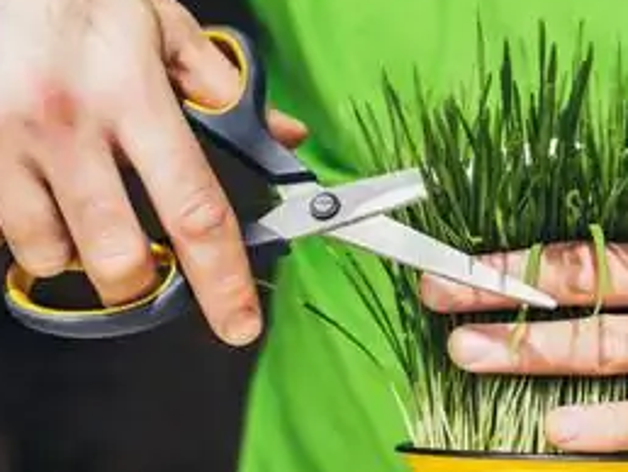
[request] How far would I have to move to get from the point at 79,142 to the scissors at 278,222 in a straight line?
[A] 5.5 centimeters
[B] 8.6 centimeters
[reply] B
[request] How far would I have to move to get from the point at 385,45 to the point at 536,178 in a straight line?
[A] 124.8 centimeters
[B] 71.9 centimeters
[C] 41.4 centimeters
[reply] C
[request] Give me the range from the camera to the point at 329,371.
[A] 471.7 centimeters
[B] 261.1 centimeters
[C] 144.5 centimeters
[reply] C
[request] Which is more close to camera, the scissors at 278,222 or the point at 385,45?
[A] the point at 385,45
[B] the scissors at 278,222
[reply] B
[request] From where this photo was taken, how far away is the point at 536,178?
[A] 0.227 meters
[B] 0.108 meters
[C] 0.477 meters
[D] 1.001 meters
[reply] D
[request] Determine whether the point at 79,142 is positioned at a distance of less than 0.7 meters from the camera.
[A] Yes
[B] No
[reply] B
